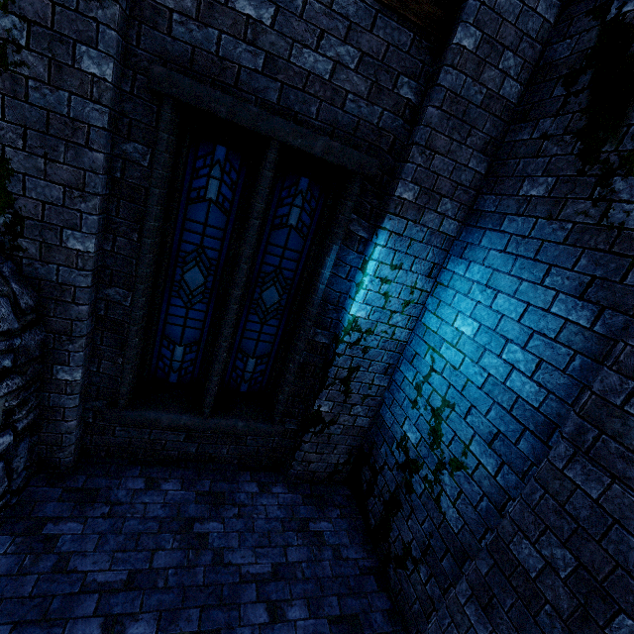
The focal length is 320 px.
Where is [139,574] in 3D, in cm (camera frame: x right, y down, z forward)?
(-182, 262, 324)

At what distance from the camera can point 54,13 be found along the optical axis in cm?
241

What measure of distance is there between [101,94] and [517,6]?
3.99m

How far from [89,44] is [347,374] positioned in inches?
163

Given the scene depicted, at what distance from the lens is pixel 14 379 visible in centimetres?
306

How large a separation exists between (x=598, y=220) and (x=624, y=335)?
108cm

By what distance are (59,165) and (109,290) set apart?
127 centimetres

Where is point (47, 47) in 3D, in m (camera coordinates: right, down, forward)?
(-2.10, -2.10, 2.47)

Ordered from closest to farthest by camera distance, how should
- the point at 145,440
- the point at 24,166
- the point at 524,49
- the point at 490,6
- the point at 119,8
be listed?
the point at 119,8, the point at 24,166, the point at 490,6, the point at 524,49, the point at 145,440

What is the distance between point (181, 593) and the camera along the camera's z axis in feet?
10.5

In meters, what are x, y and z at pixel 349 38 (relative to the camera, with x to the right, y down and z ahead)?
(0.32, -2.76, 3.14)

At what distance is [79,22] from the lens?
2.46 meters

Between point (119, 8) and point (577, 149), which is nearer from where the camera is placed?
point (119, 8)

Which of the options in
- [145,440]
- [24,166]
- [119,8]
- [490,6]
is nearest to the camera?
[119,8]

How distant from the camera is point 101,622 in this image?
9.28 ft

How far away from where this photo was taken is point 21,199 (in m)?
2.80

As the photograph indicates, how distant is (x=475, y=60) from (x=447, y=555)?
5.04 m

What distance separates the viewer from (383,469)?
4.47 metres

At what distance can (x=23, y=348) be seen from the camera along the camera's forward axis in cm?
302

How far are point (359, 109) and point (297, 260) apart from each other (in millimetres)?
1832

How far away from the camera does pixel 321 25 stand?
3.05 meters

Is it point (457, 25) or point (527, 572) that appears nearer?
point (527, 572)

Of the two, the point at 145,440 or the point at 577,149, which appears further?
the point at 145,440
